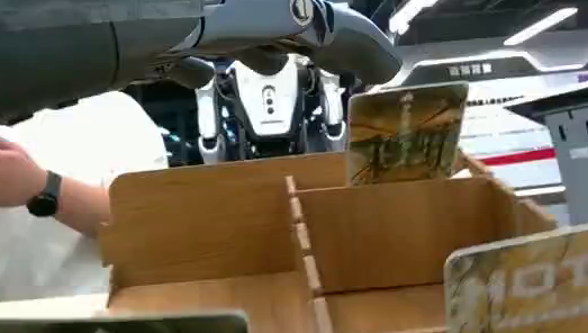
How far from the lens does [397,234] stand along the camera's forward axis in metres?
0.24

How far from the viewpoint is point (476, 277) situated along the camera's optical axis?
0.374 feet

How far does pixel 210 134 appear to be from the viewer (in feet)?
6.93

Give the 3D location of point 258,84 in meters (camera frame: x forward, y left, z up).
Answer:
(2.079, 0.158, 0.349)

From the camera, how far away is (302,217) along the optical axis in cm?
22.2

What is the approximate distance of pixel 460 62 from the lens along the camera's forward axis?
6277 mm

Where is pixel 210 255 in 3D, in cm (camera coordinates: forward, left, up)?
(26.0, 4.6, -4.9)

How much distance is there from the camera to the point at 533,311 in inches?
4.69

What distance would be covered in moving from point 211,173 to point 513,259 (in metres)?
0.17

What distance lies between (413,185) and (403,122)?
33 millimetres

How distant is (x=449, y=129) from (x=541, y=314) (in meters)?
0.13

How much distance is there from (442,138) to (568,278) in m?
0.13

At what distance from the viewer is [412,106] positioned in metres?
0.22

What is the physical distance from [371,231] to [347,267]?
0.071ft

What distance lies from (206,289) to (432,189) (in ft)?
0.41

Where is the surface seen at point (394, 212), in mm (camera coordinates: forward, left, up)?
(239, -49, -22)

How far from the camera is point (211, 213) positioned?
25.7 cm

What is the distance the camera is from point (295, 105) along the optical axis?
2.10 meters
